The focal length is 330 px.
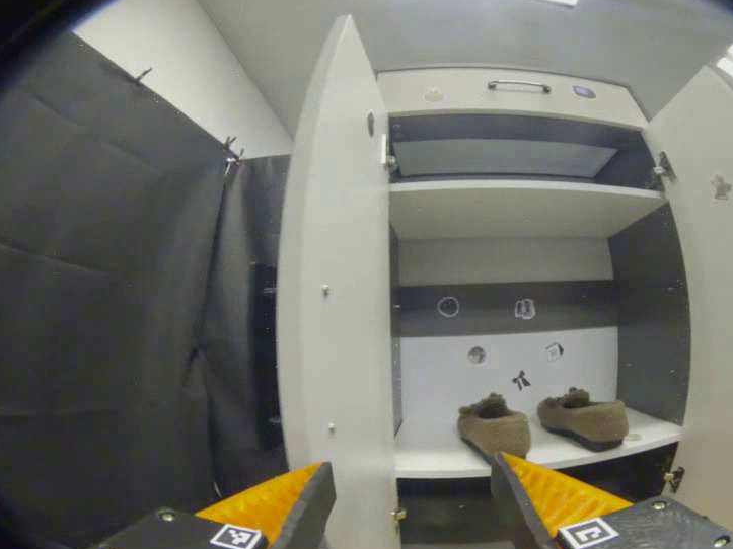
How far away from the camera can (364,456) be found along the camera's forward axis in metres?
0.247

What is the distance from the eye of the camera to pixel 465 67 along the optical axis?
0.526m

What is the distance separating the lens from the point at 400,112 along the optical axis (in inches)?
20.49

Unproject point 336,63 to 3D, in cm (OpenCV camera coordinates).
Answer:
(-3.4, -21.9, 23.5)

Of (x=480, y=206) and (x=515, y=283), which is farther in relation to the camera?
(x=515, y=283)

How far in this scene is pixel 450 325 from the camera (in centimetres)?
67.8

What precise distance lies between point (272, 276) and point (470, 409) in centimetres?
83.5

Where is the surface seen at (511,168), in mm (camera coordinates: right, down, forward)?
(328, -288, 666)

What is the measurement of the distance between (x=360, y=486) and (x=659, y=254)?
0.636 meters

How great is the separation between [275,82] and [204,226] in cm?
184.5

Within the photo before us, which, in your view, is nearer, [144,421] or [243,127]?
[144,421]

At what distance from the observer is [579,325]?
603 mm

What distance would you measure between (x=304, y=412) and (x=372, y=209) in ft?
0.870

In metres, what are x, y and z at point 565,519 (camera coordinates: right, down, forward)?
(0.062, 0.089, 0.060)

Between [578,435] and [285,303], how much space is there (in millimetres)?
482

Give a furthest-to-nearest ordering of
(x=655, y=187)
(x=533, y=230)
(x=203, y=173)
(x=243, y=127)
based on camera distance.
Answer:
(x=243, y=127)
(x=203, y=173)
(x=533, y=230)
(x=655, y=187)

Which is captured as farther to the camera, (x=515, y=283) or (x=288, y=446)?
(x=515, y=283)

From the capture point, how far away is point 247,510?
83 millimetres

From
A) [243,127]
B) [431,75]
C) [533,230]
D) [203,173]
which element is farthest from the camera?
[243,127]

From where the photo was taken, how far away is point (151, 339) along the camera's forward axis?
0.790m

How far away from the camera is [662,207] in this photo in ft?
1.284

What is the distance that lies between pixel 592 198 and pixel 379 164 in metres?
0.361

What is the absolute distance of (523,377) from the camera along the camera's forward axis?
60.8 cm
